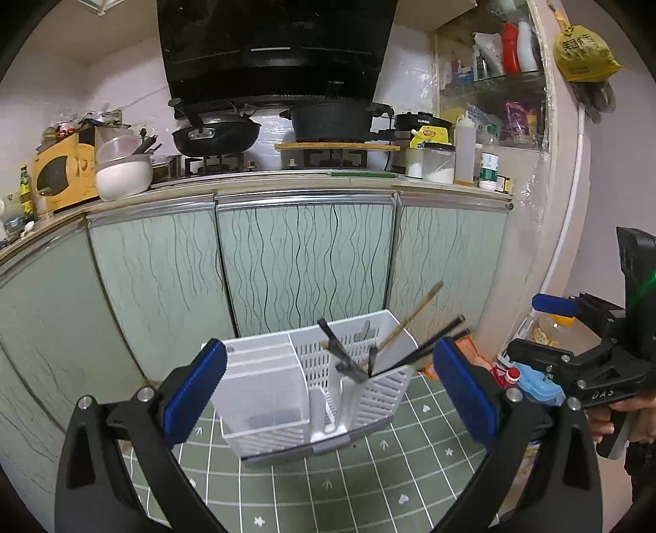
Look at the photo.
closest between the green checked mat @ 369,484 and the wok @ 213,135: the green checked mat
closest between the black pot @ 332,119 and the white bowl @ 123,176: the white bowl
closest between the white utensil holder @ 369,394 and the surface at 137,376: the white utensil holder @ 369,394
closest between the surface at 242,154 and the surface at 348,467: the surface at 348,467
